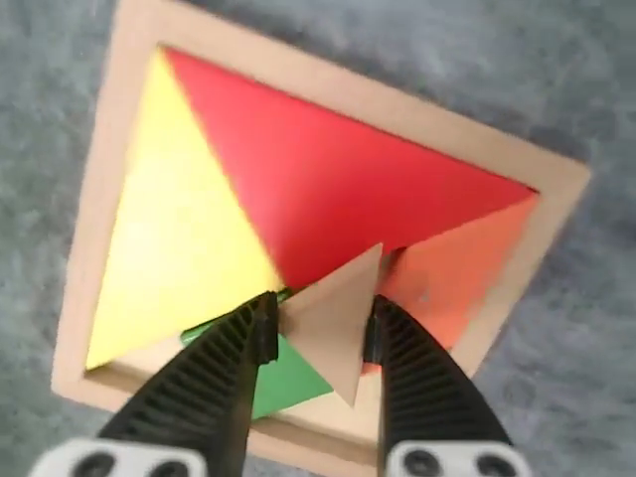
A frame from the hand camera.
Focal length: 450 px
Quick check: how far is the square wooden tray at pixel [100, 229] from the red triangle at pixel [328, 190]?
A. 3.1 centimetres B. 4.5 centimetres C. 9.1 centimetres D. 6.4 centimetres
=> D.
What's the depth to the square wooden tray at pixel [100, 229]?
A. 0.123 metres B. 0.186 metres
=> A.
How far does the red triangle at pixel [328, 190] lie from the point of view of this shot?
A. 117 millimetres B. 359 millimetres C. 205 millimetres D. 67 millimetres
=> A.
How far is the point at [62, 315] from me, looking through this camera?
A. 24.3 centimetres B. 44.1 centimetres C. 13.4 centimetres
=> C.
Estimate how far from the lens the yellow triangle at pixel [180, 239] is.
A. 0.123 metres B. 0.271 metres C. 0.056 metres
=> A.
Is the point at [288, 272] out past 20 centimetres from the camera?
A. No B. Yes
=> A.
